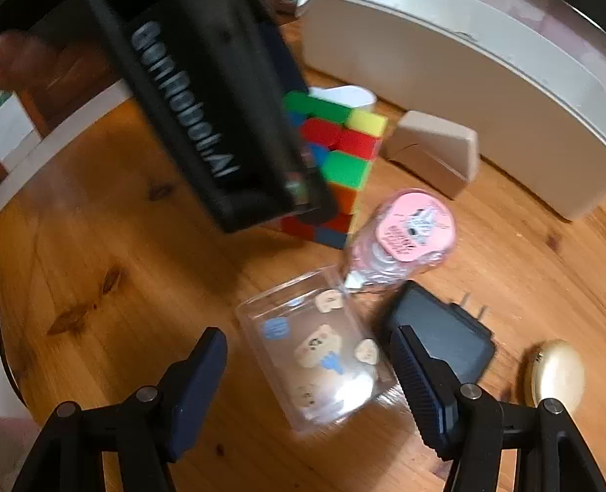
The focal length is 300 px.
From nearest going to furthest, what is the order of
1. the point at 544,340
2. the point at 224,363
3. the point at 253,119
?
1. the point at 253,119
2. the point at 224,363
3. the point at 544,340

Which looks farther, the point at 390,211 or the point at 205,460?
the point at 390,211

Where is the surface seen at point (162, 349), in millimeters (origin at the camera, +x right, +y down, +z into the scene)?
(-72, 52, 136)

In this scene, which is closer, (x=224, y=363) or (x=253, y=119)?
(x=253, y=119)

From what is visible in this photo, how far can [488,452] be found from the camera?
0.158 ft

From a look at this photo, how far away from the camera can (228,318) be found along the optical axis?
5.74 inches

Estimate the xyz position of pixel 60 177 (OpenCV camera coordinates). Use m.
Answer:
(-0.201, -0.058, 0.187)

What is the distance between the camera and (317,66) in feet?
0.800

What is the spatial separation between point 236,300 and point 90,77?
7.170ft

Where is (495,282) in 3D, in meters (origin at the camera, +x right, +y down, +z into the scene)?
(0.119, 0.022, 0.160)

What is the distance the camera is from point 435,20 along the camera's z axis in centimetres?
30.7

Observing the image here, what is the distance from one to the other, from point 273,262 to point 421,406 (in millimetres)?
105

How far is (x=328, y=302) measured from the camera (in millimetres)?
124

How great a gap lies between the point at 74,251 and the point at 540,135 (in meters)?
0.327

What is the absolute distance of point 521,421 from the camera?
60 mm

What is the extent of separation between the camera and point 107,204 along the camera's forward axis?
0.175m

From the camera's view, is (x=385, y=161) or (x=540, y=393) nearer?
(x=540, y=393)

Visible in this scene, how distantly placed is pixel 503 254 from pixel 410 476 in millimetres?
147

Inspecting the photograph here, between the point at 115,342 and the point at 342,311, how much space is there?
12.0 cm

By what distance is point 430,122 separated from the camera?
16.9 centimetres

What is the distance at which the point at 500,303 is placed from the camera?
0.154m

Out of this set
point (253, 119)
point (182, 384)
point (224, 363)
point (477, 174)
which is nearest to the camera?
point (253, 119)

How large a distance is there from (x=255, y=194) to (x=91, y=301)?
14.6cm
